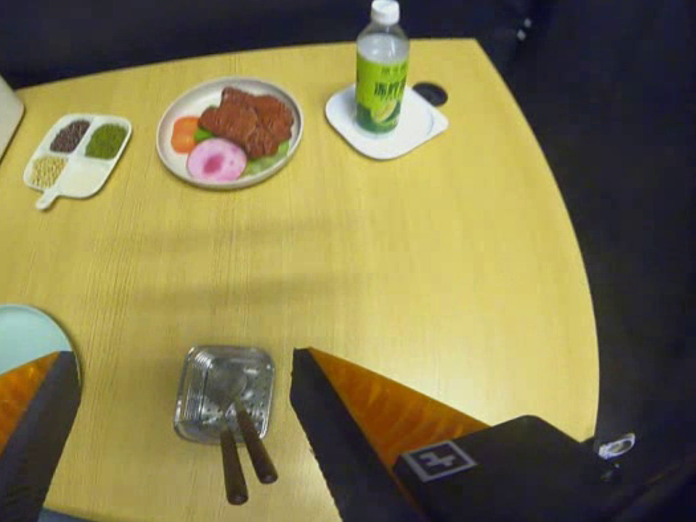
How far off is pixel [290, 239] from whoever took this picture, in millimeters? 499 mm.
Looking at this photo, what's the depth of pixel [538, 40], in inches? 32.6 in.
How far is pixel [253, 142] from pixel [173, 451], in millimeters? 427 mm.
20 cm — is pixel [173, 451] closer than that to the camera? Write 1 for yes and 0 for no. 0
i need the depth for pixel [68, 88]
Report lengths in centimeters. 62.8 cm.
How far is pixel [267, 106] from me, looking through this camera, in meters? 0.547 m.
